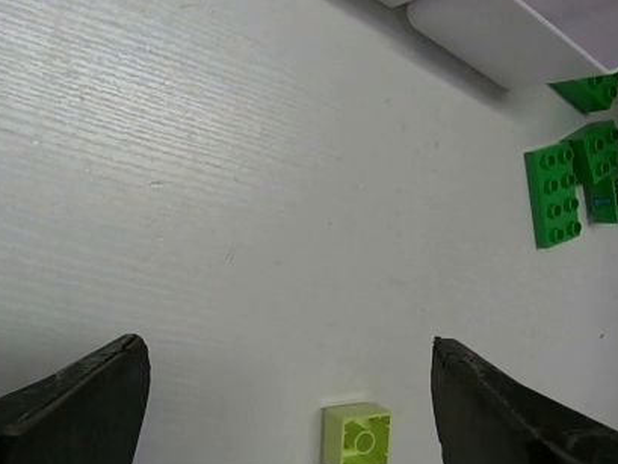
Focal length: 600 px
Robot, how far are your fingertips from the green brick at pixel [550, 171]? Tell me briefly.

approx 11.4 inches

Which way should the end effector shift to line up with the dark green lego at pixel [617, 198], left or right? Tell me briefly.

Right, no doubt.

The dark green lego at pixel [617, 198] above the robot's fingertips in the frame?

Yes.

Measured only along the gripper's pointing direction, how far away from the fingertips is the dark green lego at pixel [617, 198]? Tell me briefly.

8.4 inches from the fingertips.

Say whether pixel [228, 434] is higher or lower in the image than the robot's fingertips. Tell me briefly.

Pixel [228, 434] is lower in the image.

